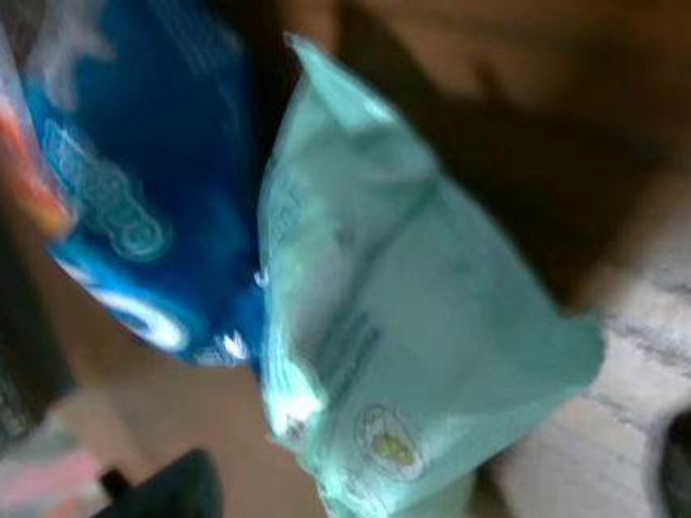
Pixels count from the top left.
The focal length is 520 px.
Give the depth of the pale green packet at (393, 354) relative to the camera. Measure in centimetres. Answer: 8.3 centimetres
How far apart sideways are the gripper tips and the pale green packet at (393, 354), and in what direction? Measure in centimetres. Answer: 0.4 centimetres to the left
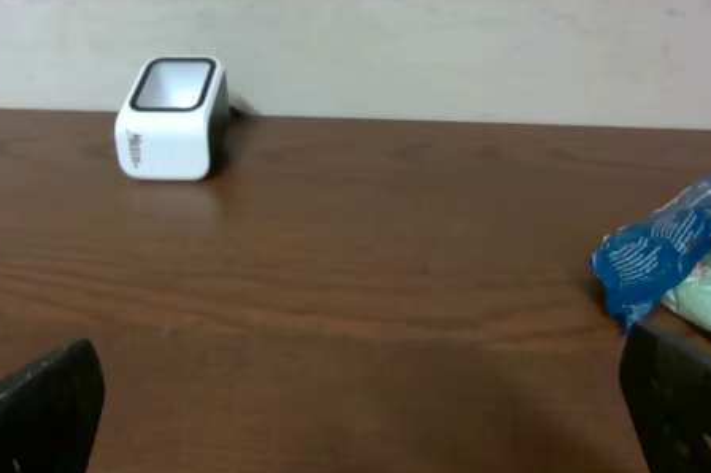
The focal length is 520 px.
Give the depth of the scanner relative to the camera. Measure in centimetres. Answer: 45.7 centimetres
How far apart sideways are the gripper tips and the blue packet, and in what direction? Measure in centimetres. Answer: 18.7 centimetres to the right
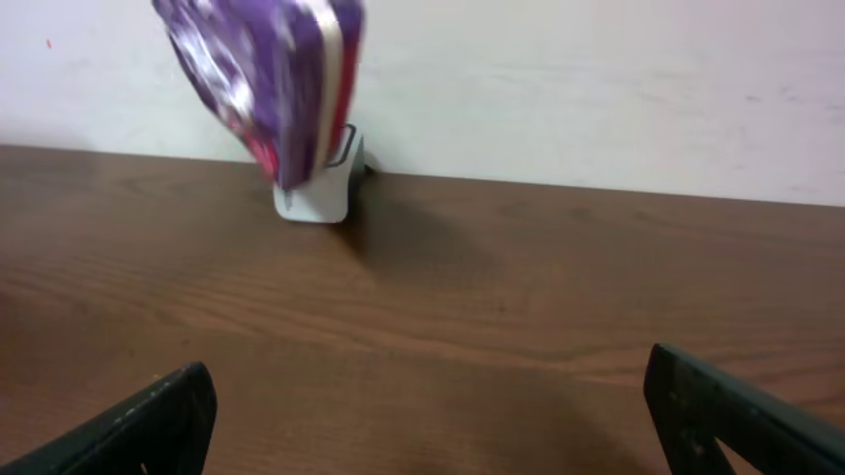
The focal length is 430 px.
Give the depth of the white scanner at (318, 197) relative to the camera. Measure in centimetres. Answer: 47.5 centimetres
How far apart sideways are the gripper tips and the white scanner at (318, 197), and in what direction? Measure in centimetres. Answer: 11.3 centimetres to the left
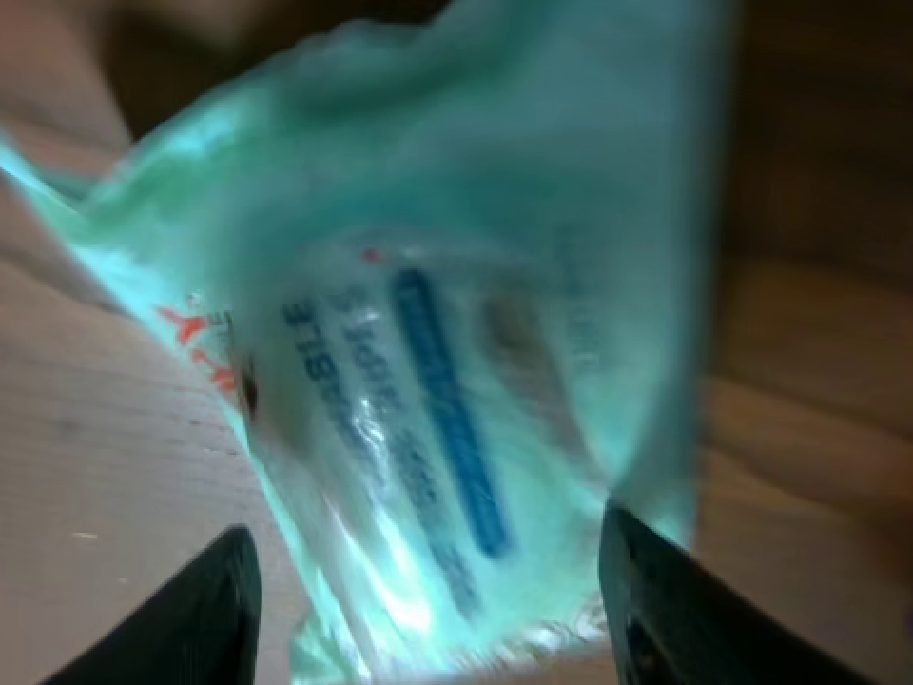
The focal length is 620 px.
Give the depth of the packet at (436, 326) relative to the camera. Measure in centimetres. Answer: 9.1 centimetres
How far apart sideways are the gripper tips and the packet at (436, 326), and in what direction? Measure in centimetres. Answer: 0.4 centimetres to the right
